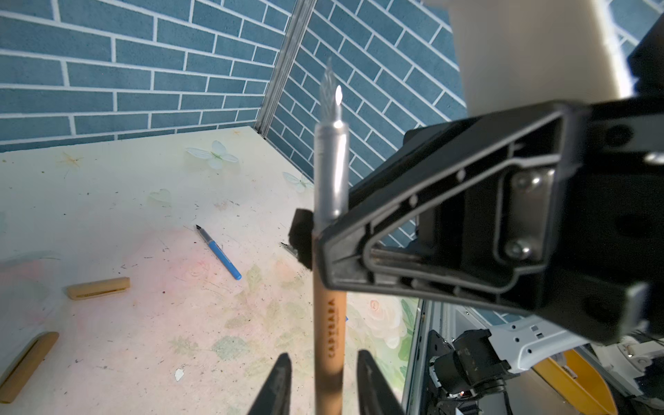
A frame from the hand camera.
In the comparison between the spot at (x=293, y=67) and the spot at (x=187, y=382), the closer to the camera is the spot at (x=187, y=382).
From the viewpoint of this photo, the spot at (x=183, y=366) is 29.2 centimeters away.
A string stretched from the spot at (x=183, y=366) to the spot at (x=311, y=25) would measure 76.2 centimeters.
The spot at (x=56, y=365) lies at roughly 24.1 centimeters from the camera.
The range from the camera to the spot at (x=112, y=343) is 27.3 centimeters.
In the real scene, the spot at (x=293, y=67) and the spot at (x=187, y=382) are separated by 74.3 centimeters, point to point.
The actual distance between the spot at (x=231, y=131) and the spot at (x=56, y=365) is close to 58.1 centimeters.
Looking through the camera, the spot at (x=311, y=25) is about 62.5 centimeters away.
